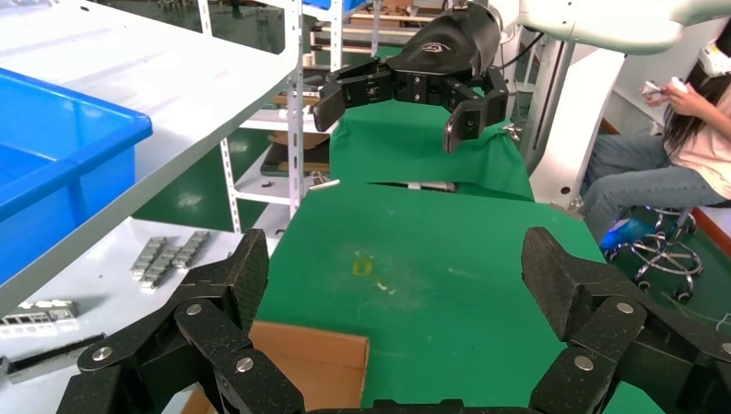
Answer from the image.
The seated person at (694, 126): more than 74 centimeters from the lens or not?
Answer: Yes.
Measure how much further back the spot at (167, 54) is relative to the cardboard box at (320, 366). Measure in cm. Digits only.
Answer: 13
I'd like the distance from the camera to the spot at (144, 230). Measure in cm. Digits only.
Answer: 97
